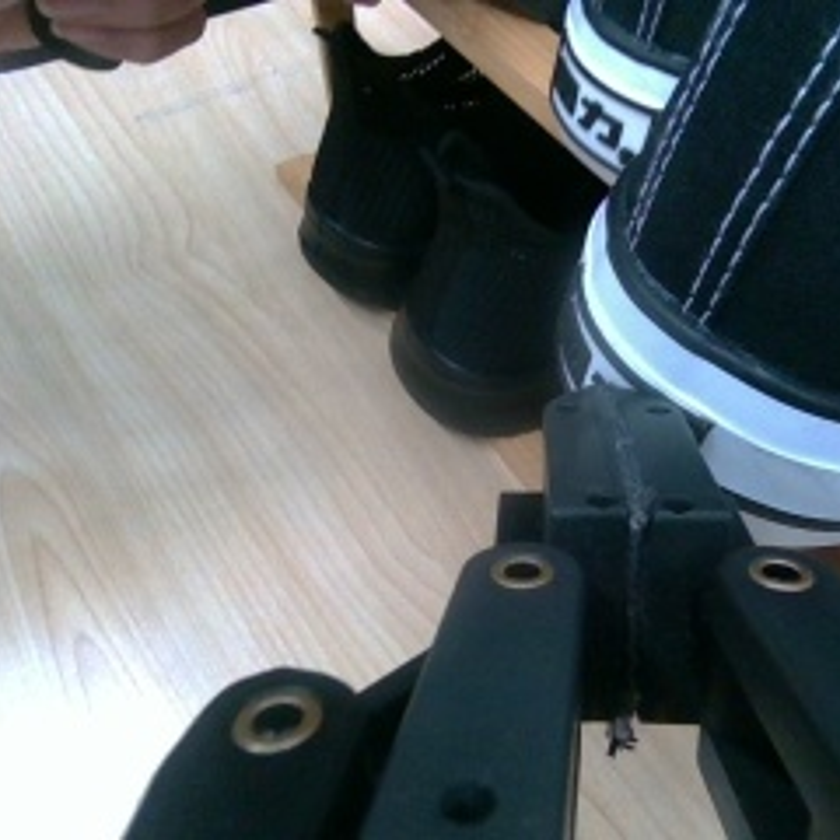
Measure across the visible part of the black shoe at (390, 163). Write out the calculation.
Physical span ≈ 11.3 cm
Edge pixels: (365, 301), (411, 53)
Span in the image = √((411 − 365)² + (301 − 53)²) = 252 px
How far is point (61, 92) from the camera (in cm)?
46.4
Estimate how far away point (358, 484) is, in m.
0.339
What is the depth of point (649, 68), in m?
0.146
